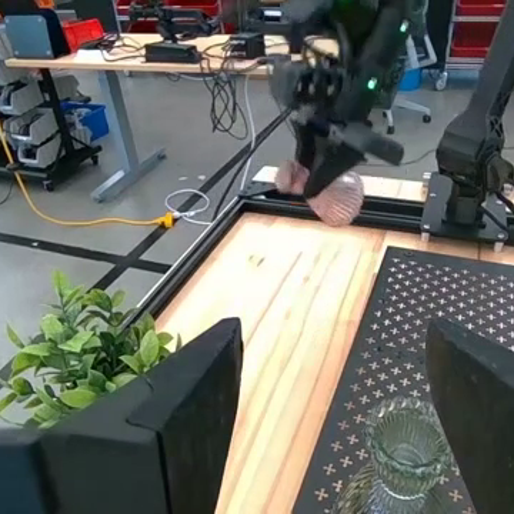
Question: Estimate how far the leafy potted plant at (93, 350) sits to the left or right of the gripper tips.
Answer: 17.7 cm left.

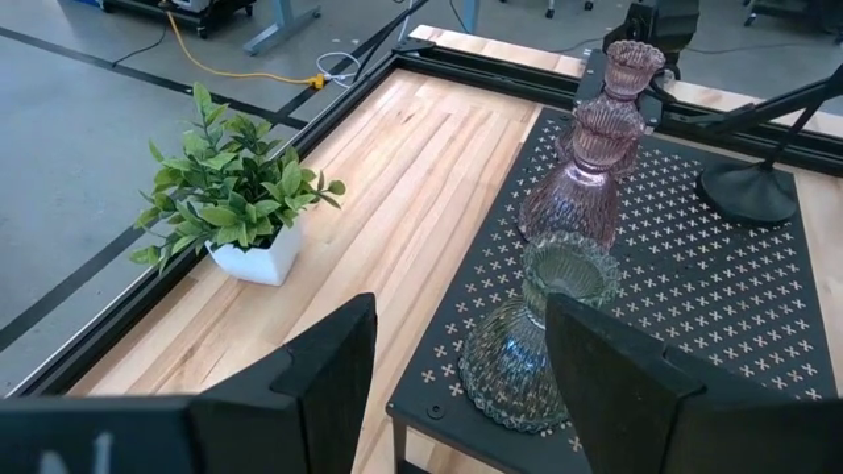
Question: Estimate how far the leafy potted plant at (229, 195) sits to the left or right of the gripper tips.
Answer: 16.1 cm left.

